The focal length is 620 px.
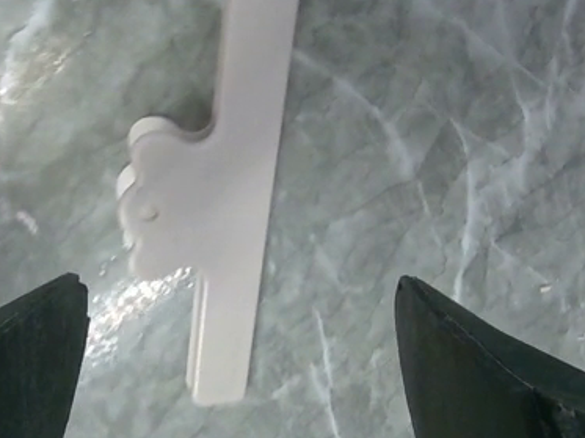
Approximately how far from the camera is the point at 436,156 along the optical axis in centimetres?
19.5

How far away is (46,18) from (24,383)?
0.109 metres

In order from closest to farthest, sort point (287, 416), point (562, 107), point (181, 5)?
point (181, 5)
point (562, 107)
point (287, 416)

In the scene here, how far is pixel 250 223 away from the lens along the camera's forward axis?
19.2 cm

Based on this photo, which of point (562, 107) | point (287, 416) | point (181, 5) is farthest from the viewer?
point (287, 416)

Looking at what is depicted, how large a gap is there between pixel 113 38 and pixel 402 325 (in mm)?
112

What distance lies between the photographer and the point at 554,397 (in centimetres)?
7.9

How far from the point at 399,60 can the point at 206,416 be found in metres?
0.142

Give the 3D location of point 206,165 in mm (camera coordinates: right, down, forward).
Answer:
(-26, -16, 183)

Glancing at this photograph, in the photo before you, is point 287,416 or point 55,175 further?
point 287,416

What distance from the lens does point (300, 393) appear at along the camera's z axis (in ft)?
0.741

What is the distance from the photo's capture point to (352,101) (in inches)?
7.34

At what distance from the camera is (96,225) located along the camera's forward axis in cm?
19.5

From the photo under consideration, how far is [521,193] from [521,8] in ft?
0.189

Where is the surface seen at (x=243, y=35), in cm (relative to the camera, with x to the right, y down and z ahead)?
(-1.4, -5.2, 17.4)

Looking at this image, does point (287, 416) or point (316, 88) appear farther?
point (287, 416)

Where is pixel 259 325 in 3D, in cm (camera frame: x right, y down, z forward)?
(-1.2, 3.7, 21.3)

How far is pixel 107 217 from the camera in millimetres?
194

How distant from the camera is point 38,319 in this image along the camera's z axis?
11.4 centimetres

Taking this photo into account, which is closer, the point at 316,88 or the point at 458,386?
the point at 458,386

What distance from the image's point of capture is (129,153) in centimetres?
18.5

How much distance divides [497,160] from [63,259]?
143 millimetres

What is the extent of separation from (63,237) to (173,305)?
4.3 centimetres
